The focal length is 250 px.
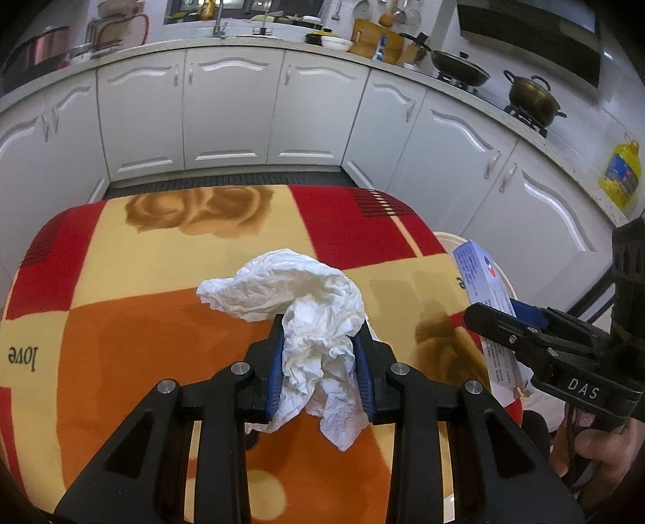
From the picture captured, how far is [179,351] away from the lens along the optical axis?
6.09 inches

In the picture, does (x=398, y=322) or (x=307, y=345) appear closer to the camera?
(x=307, y=345)

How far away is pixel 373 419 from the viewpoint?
0.213 ft

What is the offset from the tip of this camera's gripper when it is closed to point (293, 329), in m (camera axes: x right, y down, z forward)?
(-0.010, -0.008, -0.034)

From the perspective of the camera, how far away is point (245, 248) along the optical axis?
0.23 m

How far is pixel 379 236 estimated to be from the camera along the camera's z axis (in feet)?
0.97

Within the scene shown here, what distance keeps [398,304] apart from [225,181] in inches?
48.65

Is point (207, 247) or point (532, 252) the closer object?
point (207, 247)

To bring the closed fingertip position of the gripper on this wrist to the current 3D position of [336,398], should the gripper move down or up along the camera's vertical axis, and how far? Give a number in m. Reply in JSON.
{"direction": "down", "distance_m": 0.021}

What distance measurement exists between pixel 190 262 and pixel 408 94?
3.585 feet

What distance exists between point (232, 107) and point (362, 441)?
4.228 feet

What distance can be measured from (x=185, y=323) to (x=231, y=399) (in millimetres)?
134

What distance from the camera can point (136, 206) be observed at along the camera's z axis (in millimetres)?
244

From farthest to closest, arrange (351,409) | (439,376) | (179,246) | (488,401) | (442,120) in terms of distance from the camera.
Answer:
(442,120) → (179,246) → (439,376) → (351,409) → (488,401)

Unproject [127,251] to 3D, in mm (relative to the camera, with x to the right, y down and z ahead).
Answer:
(-197, -13, 199)

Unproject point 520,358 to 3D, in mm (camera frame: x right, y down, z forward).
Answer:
(110, 52, 95)

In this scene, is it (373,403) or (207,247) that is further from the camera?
(207,247)

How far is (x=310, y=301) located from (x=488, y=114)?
2.729 ft

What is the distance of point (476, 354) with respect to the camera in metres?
0.21

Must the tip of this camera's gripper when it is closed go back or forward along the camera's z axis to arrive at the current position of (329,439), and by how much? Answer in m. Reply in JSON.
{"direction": "back", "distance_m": 0.048}

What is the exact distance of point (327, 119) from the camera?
3.934ft

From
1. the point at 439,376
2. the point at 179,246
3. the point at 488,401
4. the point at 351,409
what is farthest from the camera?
the point at 179,246

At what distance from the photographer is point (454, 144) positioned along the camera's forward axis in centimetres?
72.0

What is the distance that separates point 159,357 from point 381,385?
16.0cm

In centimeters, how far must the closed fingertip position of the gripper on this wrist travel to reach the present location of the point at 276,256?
4.4

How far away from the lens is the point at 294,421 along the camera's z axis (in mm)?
142

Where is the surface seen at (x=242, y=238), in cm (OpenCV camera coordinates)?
(-7.8, -2.5, 24.3)
